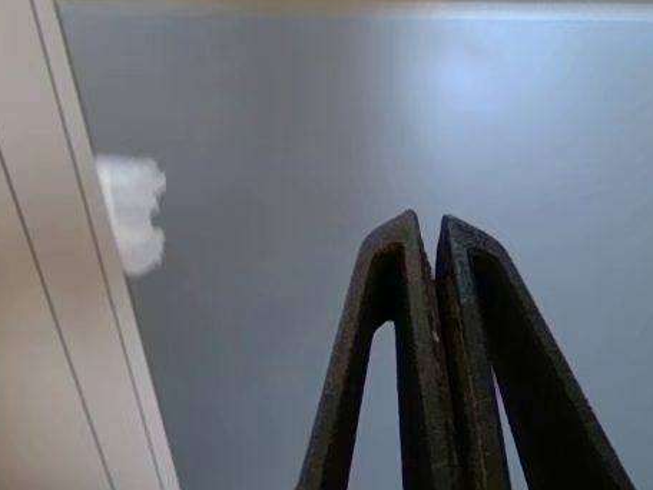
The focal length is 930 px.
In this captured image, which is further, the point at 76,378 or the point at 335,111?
the point at 76,378

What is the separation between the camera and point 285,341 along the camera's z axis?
2.109ft

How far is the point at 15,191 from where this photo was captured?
67.4 centimetres

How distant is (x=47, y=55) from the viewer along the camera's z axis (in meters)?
0.597

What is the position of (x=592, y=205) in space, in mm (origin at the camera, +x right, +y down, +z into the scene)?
(158, -23, 545)

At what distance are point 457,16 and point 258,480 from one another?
17.63 inches

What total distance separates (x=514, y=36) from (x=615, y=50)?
5.3 centimetres

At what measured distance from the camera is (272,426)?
0.712 metres

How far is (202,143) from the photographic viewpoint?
1.740ft

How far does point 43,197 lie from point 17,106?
0.078 metres

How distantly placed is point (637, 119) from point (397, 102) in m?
0.132

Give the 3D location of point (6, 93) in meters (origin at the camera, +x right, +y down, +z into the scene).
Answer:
(-0.210, -0.099, 0.618)

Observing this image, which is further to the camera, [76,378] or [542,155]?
[76,378]

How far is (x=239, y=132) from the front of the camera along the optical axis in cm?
52.4

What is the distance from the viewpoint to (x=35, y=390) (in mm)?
837

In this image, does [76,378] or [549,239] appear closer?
[549,239]

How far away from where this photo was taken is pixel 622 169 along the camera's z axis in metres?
0.525

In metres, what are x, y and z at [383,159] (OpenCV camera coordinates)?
(0.033, -0.048, 0.530)

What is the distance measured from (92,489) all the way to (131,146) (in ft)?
1.748

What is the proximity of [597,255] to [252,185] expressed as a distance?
21.8cm

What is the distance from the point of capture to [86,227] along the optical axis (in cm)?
69.4
